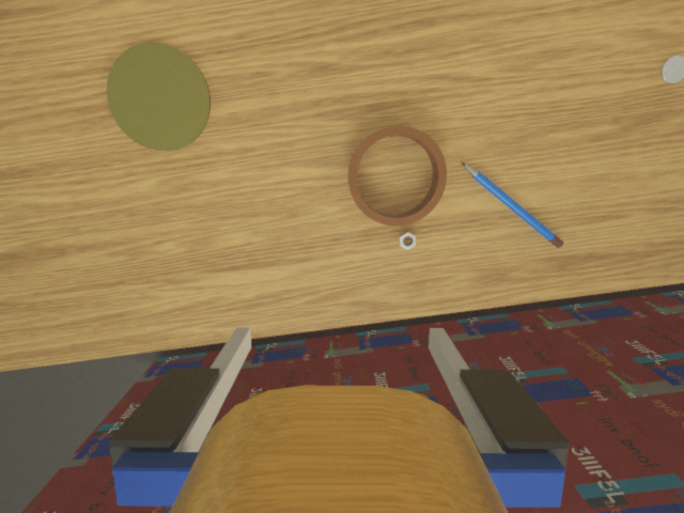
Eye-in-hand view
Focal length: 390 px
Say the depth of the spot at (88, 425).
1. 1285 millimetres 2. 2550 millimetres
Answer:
1. 1285 millimetres
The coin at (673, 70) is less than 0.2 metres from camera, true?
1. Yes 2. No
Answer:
2. No
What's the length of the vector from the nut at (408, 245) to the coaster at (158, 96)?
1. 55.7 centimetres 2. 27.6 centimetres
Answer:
2. 27.6 centimetres
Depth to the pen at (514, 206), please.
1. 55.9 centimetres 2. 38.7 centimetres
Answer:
2. 38.7 centimetres
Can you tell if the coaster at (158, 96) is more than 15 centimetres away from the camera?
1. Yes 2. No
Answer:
1. Yes
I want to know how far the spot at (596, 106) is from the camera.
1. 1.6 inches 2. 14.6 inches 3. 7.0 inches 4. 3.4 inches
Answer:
2. 14.6 inches
